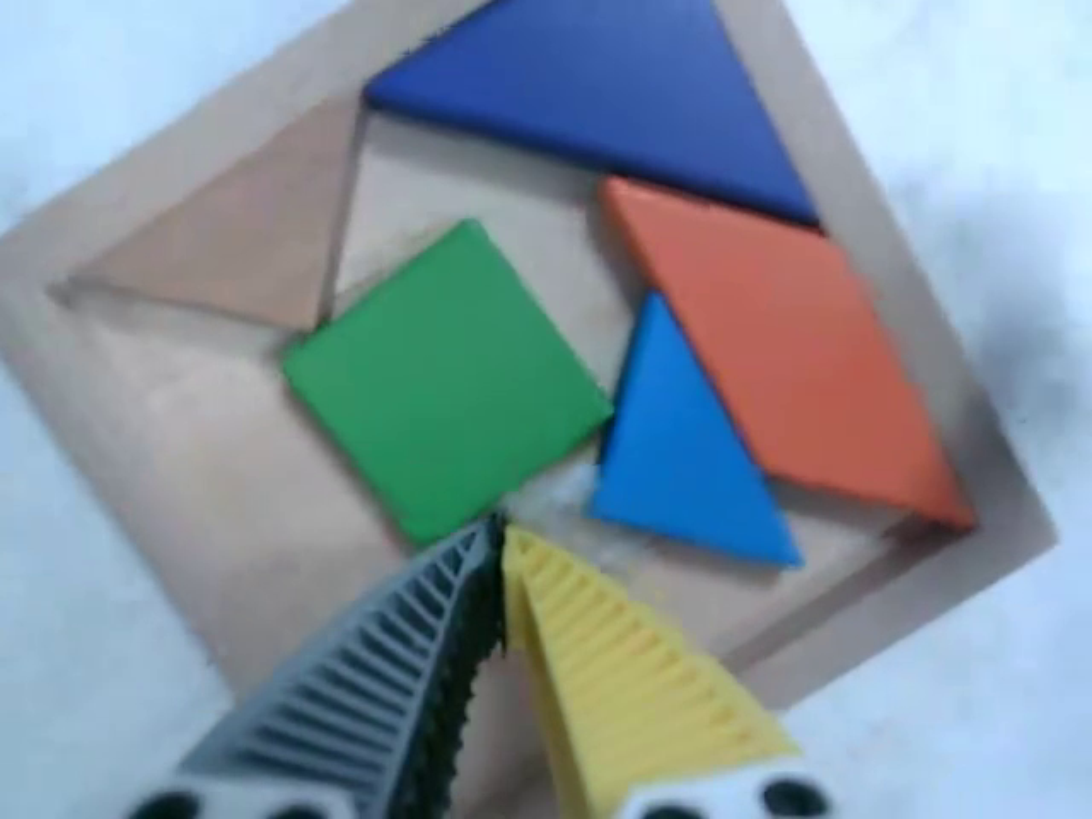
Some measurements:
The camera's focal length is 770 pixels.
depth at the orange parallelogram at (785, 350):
11.4 centimeters
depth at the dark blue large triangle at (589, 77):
11.0 centimeters
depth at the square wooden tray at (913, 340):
11.6 centimeters
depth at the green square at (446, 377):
11.4 centimeters
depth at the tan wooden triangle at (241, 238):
11.4 centimeters
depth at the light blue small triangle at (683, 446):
11.5 centimeters
